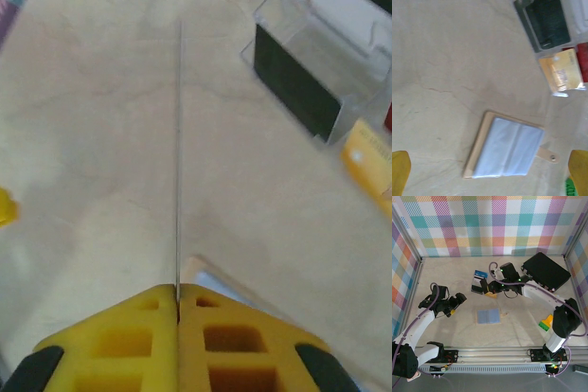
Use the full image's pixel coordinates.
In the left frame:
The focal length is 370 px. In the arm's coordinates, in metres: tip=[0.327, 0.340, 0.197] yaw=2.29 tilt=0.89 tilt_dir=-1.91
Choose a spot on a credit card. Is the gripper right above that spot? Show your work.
Credit card: at (177, 154)
Spot straight below the gripper: (320, 287)
Offset right in the picture ≈ -0.106 m
Offset up in the picture ≈ 0.109 m
Picture right, in the arm's axes = (cos(yaw), sin(yaw)) = (cos(2.29), sin(2.29)) = (-0.659, 0.752)
Picture up, in the arm's axes = (-sin(yaw), cos(yaw)) = (-0.752, -0.659)
Move = offset right * picture right + offset up * picture up = -0.106 * (-0.659, 0.752) + 0.109 * (-0.752, -0.659) = (-0.012, -0.152) m
Target = tip + move = (0.327, 0.340) + (-0.012, -0.152) = (0.315, 0.188) m
Length of the move = sqrt((-0.012)^2 + (-0.152)^2) = 0.152 m
Lined up (within 0.02 m)? 0.152 >= 0.02, so no
